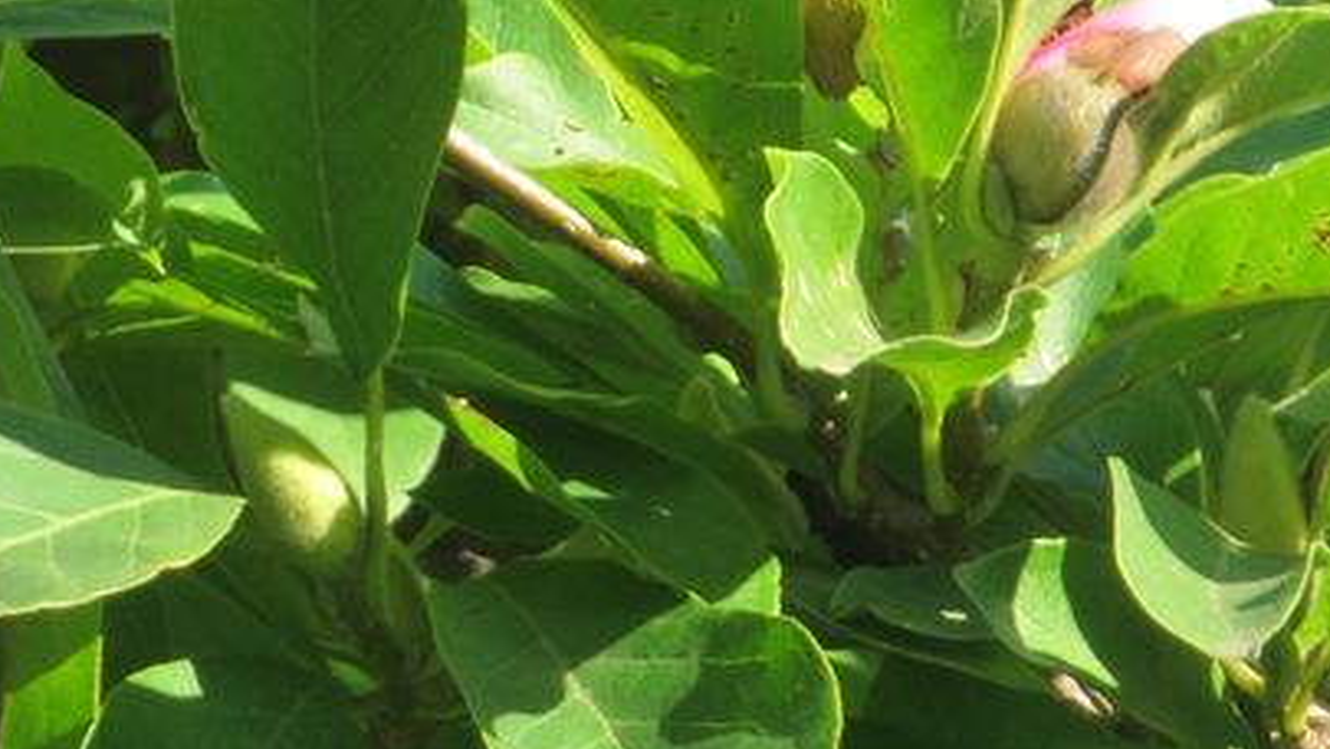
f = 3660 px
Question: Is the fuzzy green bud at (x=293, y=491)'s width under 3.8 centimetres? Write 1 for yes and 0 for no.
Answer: 1

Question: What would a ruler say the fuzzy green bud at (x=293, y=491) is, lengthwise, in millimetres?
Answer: about 40 millimetres

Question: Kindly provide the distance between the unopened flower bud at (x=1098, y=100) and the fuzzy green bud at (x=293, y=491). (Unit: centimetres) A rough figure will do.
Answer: about 16 centimetres

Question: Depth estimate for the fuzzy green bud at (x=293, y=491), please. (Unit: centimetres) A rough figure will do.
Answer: about 67 centimetres

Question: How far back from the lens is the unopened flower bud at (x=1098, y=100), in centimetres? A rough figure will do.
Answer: about 64 centimetres

